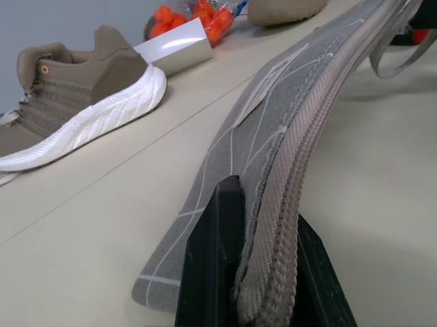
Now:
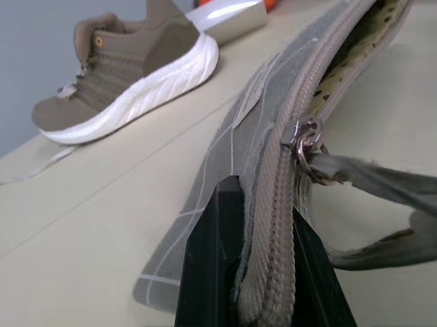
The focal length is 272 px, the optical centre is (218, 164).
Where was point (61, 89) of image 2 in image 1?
[2, 115]
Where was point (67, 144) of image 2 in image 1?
[8, 172]
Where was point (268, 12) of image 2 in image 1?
[213, 47]
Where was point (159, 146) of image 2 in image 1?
[106, 171]
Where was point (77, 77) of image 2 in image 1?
[20, 103]
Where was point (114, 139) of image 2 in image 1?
[60, 165]
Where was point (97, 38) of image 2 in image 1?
[43, 66]
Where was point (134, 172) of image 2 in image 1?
[79, 198]
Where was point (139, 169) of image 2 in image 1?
[85, 194]
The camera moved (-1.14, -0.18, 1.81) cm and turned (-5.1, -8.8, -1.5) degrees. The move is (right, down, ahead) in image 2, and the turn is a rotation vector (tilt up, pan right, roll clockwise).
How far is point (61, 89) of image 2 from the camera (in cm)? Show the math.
Same point in image 1: (2, 115)
Lens distortion: small
Without the rotation = (2, 115) rotated by (5.1, 8.8, 1.5) degrees = (61, 91)
Shift in y = 91 - 89 = 2 px, too small to triangulate
Depth by eye ≈ 34.7 cm
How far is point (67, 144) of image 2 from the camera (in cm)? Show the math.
Same point in image 1: (8, 172)
Lens distortion: small
Without the rotation = (8, 172) rotated by (5.1, 8.8, 1.5) degrees = (68, 144)
Shift in x = 68 - 67 = 1 px, too small to triangulate
Depth by eye ≈ 36.7 cm
